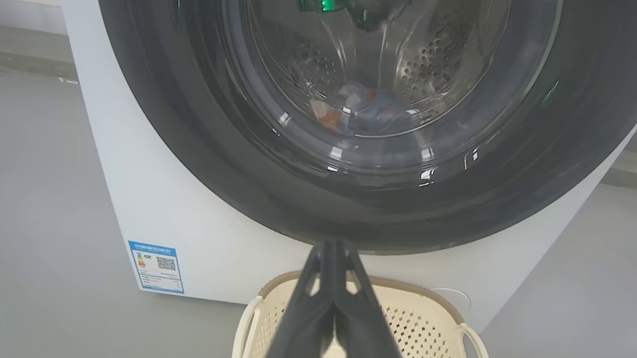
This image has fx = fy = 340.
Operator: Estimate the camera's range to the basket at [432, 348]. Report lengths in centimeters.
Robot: 46.7 cm.
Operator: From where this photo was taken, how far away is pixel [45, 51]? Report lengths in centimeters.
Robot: 107.7 cm.
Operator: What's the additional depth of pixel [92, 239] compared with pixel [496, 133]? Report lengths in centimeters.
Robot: 30.1 cm.
